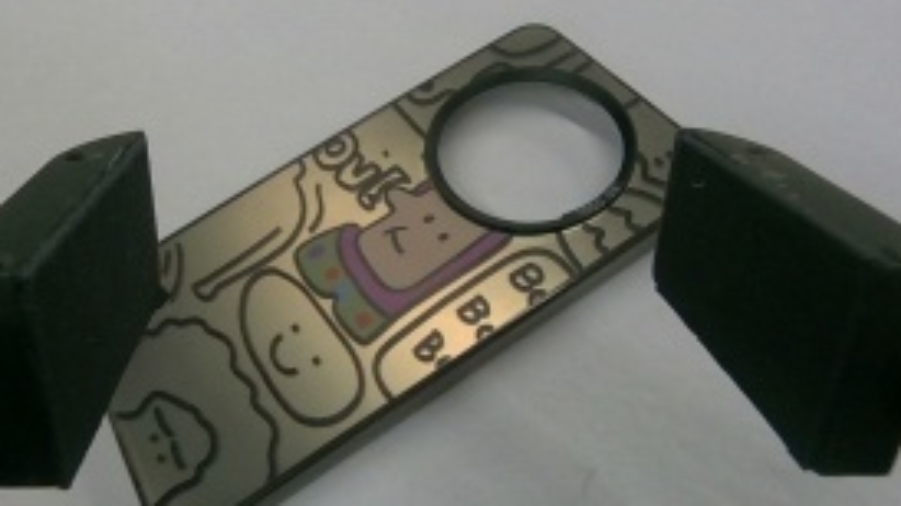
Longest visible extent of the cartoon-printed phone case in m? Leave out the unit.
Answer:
0.162
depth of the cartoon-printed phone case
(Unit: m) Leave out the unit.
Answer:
0.181
